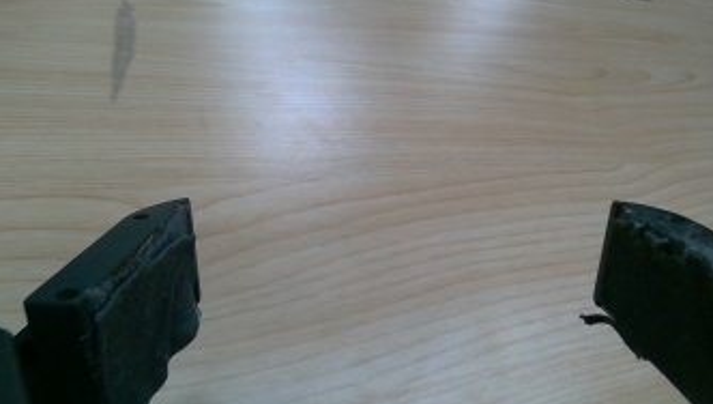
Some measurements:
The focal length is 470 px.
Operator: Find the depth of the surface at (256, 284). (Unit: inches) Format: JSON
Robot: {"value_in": 5.8}
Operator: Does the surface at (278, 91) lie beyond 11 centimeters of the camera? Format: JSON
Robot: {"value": true}
